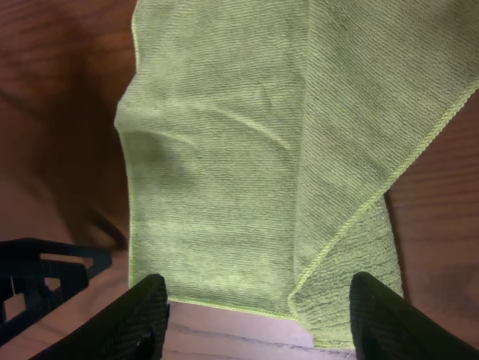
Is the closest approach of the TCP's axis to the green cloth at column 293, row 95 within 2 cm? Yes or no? No
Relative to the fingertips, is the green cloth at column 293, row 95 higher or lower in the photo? Higher
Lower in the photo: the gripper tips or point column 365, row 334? Point column 365, row 334
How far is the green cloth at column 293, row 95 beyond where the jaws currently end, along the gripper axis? 15.4 cm
